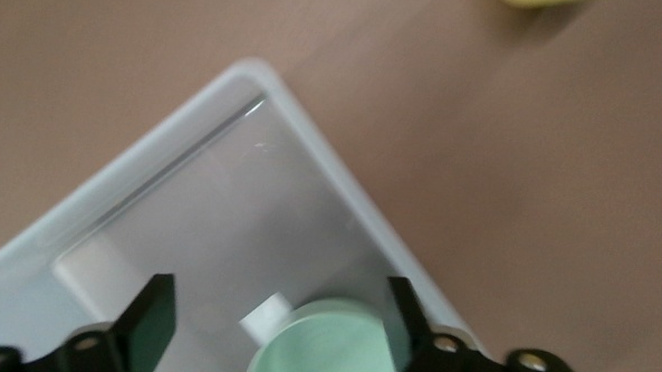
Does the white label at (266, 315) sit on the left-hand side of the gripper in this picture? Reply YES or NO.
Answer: YES
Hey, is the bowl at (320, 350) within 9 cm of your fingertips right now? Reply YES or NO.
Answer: NO
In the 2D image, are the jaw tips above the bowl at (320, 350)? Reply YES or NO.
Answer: YES
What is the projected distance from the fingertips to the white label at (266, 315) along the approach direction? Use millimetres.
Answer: 161 mm
